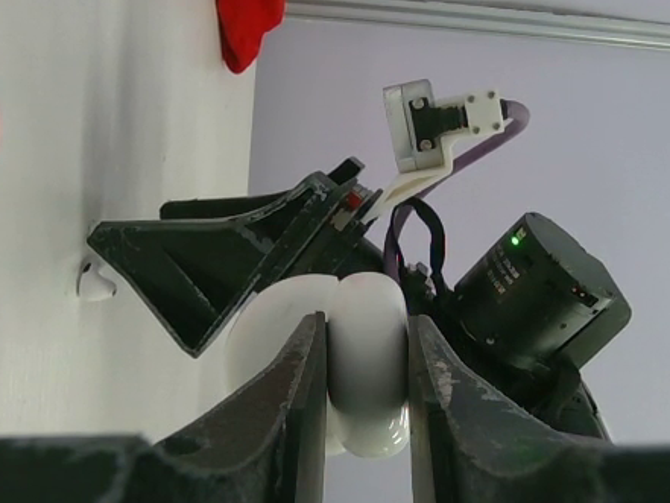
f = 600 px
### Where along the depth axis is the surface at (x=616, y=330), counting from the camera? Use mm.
It's about 275 millimetres away.

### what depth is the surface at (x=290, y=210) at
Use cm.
Close to 25.8 centimetres.

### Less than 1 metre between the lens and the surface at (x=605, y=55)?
yes

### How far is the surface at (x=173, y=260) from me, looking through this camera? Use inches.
11.0 inches.

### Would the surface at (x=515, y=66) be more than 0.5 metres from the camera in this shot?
yes

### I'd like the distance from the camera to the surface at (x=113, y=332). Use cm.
Looks like 33.4 centimetres.

